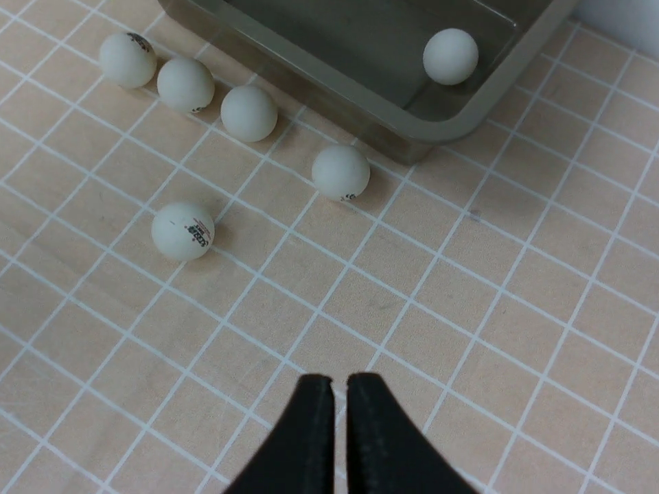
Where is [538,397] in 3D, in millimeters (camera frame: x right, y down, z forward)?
(130, 94, 391)

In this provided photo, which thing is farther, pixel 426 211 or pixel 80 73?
pixel 80 73

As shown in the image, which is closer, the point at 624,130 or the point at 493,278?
the point at 493,278

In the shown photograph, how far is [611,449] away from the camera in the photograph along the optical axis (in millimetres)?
380

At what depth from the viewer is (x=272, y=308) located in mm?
408

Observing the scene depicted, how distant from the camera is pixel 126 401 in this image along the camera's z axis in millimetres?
381

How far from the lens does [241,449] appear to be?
1.220 ft

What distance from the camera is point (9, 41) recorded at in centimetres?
48.7

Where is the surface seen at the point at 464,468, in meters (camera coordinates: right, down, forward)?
(0.081, 0.132, 0.372)

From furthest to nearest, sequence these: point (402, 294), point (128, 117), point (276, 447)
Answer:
1. point (128, 117)
2. point (402, 294)
3. point (276, 447)

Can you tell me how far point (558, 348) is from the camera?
40.3 cm

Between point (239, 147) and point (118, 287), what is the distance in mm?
133

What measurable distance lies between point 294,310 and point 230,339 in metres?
0.045

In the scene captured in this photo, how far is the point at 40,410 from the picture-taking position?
14.84 inches

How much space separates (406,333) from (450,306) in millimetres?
36

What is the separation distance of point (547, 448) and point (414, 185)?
19.4cm

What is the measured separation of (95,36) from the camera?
0.493 m

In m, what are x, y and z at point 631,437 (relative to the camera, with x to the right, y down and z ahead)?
(0.184, 0.116, 0.383)

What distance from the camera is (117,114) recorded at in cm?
46.5

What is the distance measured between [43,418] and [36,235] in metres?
0.124

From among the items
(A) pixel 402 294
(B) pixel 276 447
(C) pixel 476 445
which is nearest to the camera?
(B) pixel 276 447

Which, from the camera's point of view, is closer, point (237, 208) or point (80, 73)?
point (237, 208)

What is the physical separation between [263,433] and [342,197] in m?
0.164
